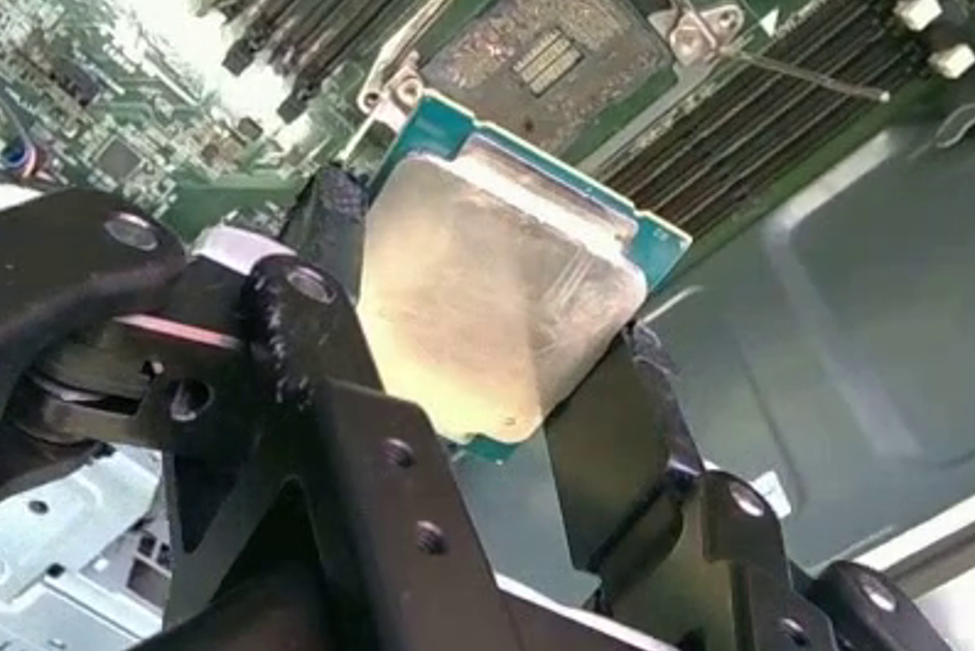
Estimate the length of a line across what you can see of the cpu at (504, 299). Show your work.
Actual size ~ 4.1 cm
Opposite edges: (366, 219), (599, 355)
Size in pixels = sqrt((599 - 366)**2 + (355 - 219)**2) = 270 px
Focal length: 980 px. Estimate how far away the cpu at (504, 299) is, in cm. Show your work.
Depth = focal length * actual size / size in pixels = 980 * 4.1 / 270 = 14.9 cm
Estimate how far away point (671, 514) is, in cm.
11.9
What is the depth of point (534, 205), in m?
0.136
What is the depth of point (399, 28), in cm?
29.1
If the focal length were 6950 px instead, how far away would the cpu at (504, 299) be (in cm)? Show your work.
Depth = focal length * actual size / size in pixels = 6950 * 4.1 / 270 = 105.5 cm
